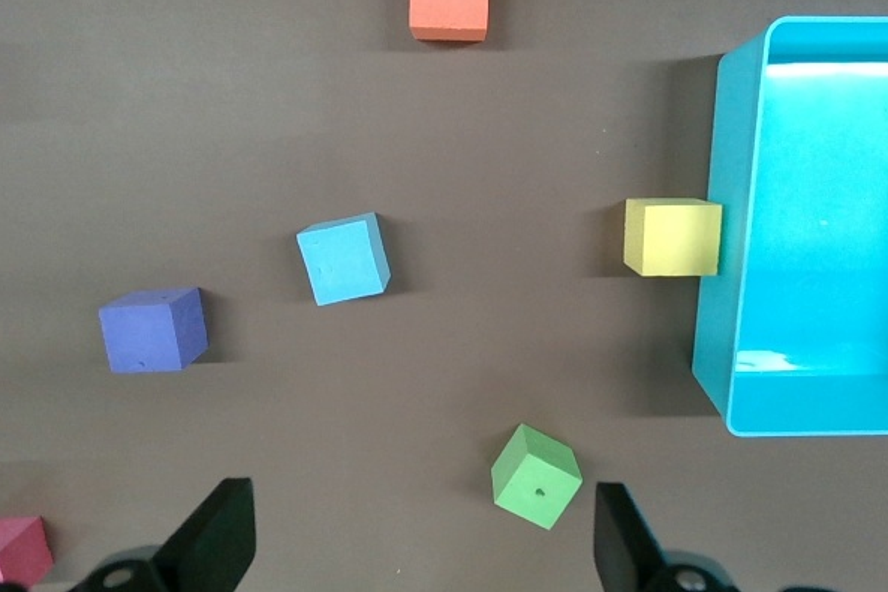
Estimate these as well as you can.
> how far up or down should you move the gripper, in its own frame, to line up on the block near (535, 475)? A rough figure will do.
down by 16cm
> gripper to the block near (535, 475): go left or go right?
right
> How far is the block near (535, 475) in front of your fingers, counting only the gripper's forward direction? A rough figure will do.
35cm
